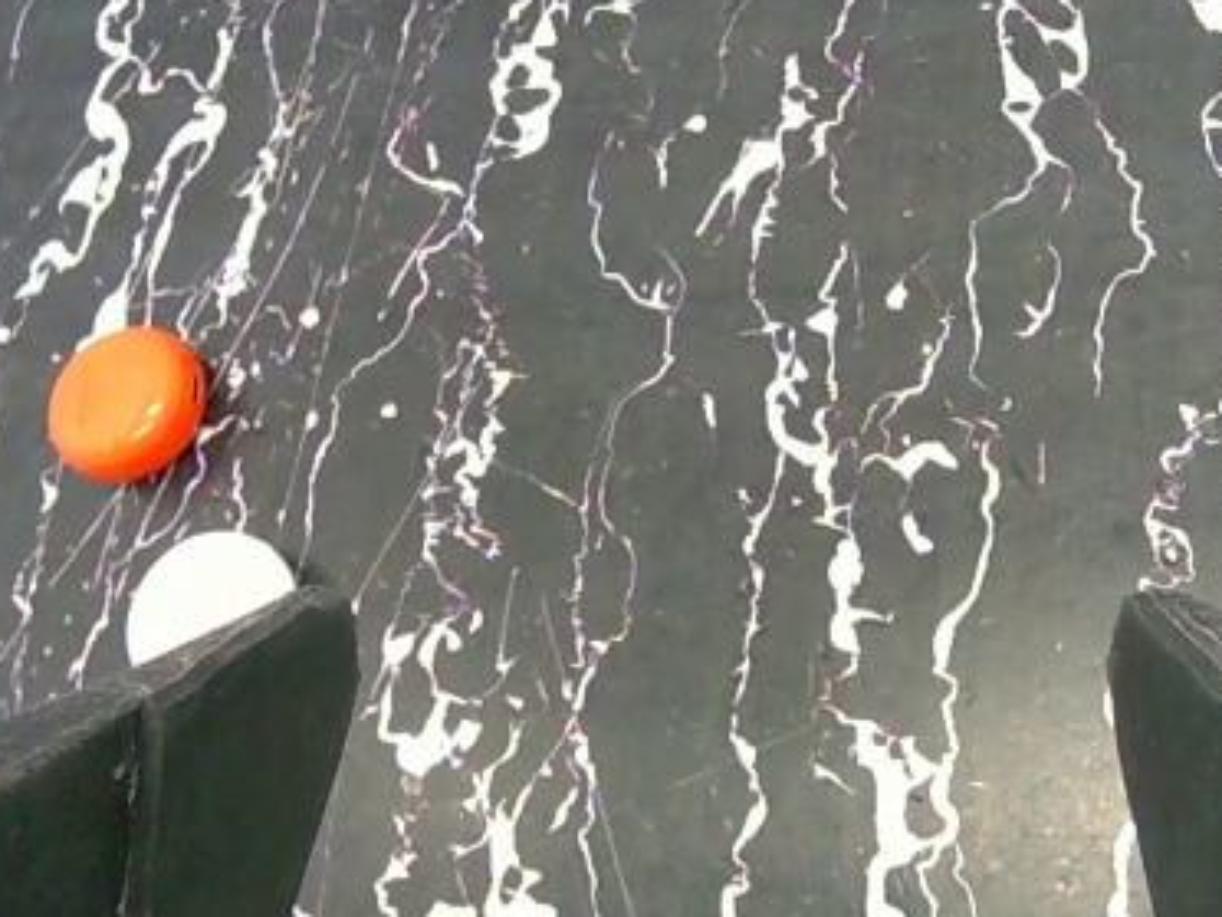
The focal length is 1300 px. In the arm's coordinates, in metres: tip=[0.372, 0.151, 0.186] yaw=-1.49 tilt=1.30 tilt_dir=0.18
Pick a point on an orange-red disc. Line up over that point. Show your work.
Orange-red disc: at (129, 392)
Going straight down, the gripper lands at: (978, 816)
Gap right in the picture ≈ -0.245 m
Gap up in the picture ≈ 0.132 m
Picture right, in the arm's axes = (cos(yaw), sin(yaw)) = (cos(-1.49), sin(-1.49)) = (0.081, -0.997)
Picture up, in the arm's axes = (-sin(yaw), cos(yaw)) = (0.997, 0.081)
Move = gap right · picture right + gap up · picture up = -0.245 · (0.081, -0.997) + 0.132 · (0.997, 0.081) = (0.112, 0.255) m
Target = tip + move = (0.372, 0.151) + (0.112, 0.255) = (0.484, 0.406) m
Distance to move = √(0.112² + 0.255²) = 0.279 m
Lined up before the move (within 0.02 m)? 0.279 ≥ 0.02, so no
